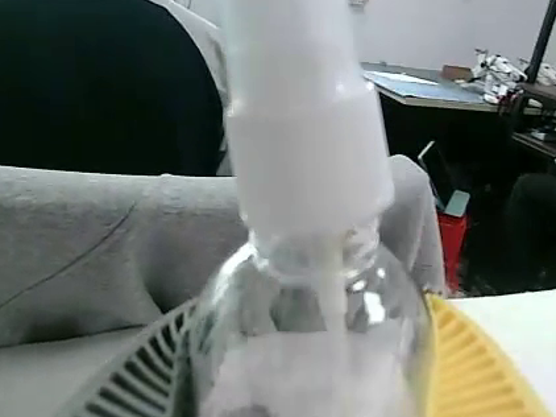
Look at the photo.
Prompt: How far away from the viewer does the spot at pixel (474, 395) sit?
Response: Its depth is about 0.094 metres.

Prompt: I'd like the distance from the camera to the spot at pixel (424, 16).
Response: Close to 3.200 metres.

Prompt: Need depth of the spot at pixel (405, 403) from the camera.
Response: Close to 0.098 metres.

